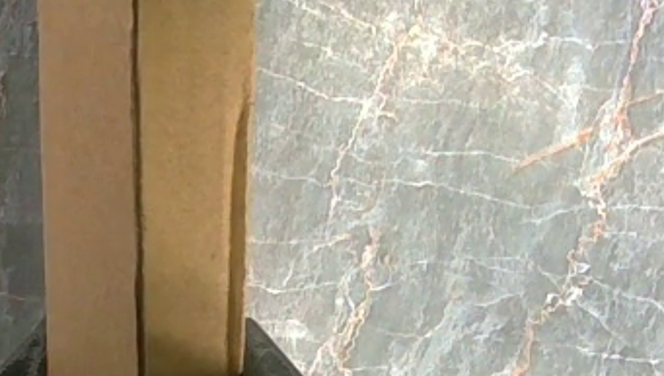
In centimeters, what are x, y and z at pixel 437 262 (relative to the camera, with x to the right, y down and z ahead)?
(2.4, 1.8, 21.0)

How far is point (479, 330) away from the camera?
0.217 metres

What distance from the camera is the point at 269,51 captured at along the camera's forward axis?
18.9cm

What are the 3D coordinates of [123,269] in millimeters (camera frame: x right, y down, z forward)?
(-25, 10, 97)

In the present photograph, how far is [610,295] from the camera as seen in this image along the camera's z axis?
0.226 meters

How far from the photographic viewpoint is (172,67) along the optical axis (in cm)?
10.0

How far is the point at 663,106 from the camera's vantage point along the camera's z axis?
0.222 metres

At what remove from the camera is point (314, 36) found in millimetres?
192

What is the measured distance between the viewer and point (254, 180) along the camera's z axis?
19.3cm

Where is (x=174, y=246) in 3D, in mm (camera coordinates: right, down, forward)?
(-20, 7, 105)

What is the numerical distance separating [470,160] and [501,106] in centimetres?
1.4

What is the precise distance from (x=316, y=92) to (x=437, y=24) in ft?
0.103

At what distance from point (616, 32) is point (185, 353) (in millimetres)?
147

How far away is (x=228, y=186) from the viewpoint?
0.108m

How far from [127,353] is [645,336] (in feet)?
0.554

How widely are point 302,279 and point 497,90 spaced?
63 mm

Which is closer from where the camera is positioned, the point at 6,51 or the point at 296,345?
the point at 6,51

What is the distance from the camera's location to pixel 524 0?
8.12 inches

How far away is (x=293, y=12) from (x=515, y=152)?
2.49 inches
